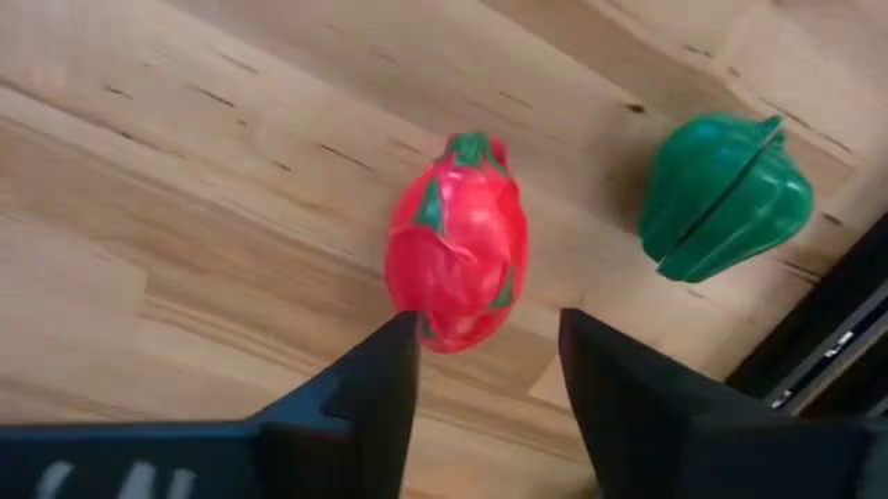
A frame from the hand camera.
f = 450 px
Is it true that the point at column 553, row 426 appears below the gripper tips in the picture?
Yep.
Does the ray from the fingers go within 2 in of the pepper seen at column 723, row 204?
Nope.
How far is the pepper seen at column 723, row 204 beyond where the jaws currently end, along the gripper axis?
Around 3.7 cm.
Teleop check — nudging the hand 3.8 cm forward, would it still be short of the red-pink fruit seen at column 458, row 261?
Nope.
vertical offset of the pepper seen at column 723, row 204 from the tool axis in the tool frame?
Up: 2.1 cm.
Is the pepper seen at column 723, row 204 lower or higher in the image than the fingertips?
Higher.
